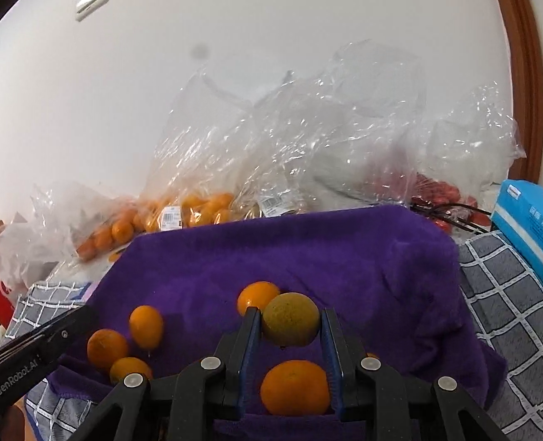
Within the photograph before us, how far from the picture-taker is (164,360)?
175mm

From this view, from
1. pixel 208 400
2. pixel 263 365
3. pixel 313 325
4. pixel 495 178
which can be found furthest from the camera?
pixel 495 178

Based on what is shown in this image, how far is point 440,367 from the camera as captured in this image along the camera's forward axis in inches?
4.63

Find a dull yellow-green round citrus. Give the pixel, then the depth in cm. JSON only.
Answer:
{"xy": [291, 318], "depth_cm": 10.3}

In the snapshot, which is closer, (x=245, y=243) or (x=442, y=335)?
(x=442, y=335)

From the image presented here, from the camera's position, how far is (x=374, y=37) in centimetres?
30.3

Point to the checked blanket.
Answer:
(536, 366)

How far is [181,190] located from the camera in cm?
36.4

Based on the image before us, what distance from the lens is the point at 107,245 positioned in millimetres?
378

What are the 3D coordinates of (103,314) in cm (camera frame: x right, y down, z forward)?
(-17.8, 9.1, 21.4)

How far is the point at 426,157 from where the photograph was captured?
12.48 inches

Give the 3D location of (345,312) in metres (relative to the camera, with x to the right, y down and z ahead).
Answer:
(0.057, 0.071, 0.184)

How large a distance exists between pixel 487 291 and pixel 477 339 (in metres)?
0.089

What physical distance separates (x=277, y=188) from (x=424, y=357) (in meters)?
0.233

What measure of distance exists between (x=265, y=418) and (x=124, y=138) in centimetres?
49.0

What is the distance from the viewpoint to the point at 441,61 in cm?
30.0

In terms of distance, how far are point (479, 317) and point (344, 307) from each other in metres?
0.118

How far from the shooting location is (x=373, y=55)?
165 millimetres

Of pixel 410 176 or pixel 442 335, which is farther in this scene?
pixel 410 176
